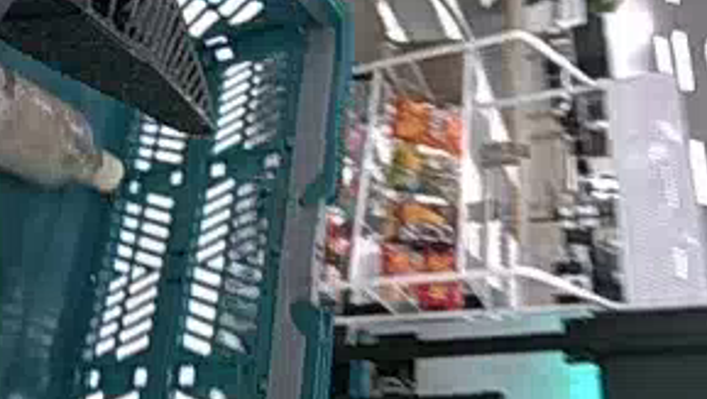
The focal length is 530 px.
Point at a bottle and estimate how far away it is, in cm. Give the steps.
Pixel: (42, 128)
Edges: (13, 173), (59, 98)
Size in pixels = √((59 − 13)² + (173 − 98)²) = 88 px
True size ≈ 6.5 cm
Depth = focal length × true size / size in pixels = 530 × 6.5 / 88 = 39.1 cm
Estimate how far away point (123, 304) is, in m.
0.436
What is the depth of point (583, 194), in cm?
919.7
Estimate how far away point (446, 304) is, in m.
1.455
